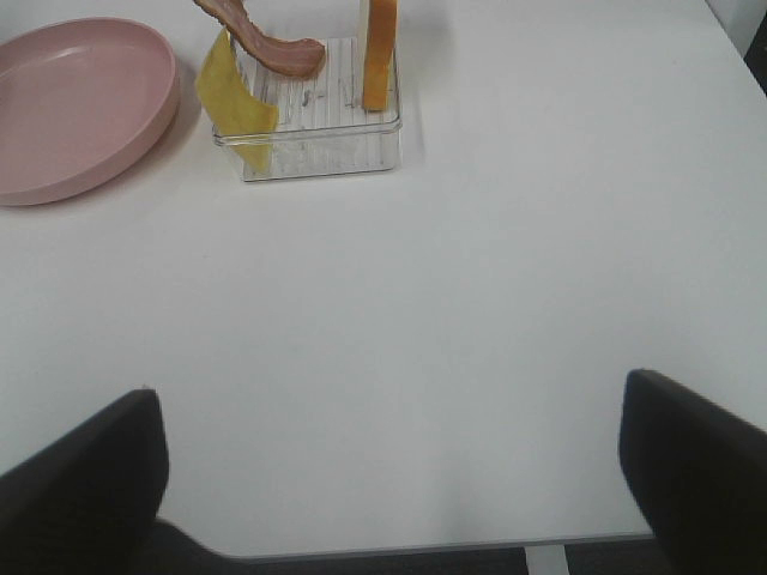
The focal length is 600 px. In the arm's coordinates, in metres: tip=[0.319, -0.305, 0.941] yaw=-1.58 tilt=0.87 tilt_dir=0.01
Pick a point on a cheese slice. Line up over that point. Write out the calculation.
Cheese slice: at (376, 36)
Spot straight below the gripper: (380, 526)
Error right in the image ≈ -0.002 m
Error up in the image ≈ 0.320 m
Image right, in the arm's axes = (cos(yaw), sin(yaw)) = (cos(-1.58), sin(-1.58)) = (-0.009, -1.000)
Image up, in the arm's axes = (-sin(yaw), cos(yaw)) = (1.000, -0.009)
Move = error right × image right + error up × image up = -0.002 × (-0.009, -1.000) + 0.320 × (1.000, -0.009) = (0.320, -0.001) m
New position = tip + move = (0.319, -0.305) + (0.320, -0.001) = (0.639, -0.306) m
Distance to move = √(0.320² + (-0.001)²) = 0.320 m
Lined up to begin with (within 0.02 m)? 0.320 ≥ 0.02, so no
